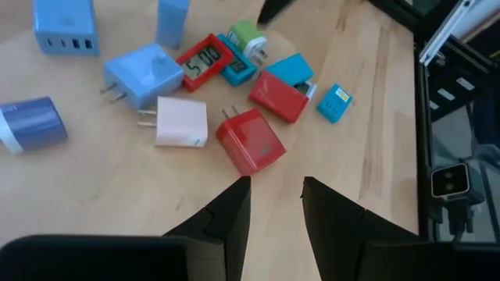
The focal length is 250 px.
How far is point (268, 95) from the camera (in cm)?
28.4
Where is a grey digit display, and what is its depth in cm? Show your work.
Position in the image: (198, 63)
Edges: (195, 54), (207, 69)
Size in the image = sqrt((207 - 195)**2 + (69 - 54)**2) = 19 px
True size ~ 2.1 cm
Depth = focal length * true size / size in the image = 250 * 2.1 / 19 = 27.6 cm
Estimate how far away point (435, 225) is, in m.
0.317
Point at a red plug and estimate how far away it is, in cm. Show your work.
Position in the image: (247, 136)
Edges: (233, 117), (266, 166)
Size in the image = sqrt((266 - 233)**2 + (166 - 117)**2) = 59 px
True size ~ 5.5 cm
Depth = focal length * true size / size in the image = 250 * 5.5 / 59 = 23.3 cm
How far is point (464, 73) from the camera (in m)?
0.604
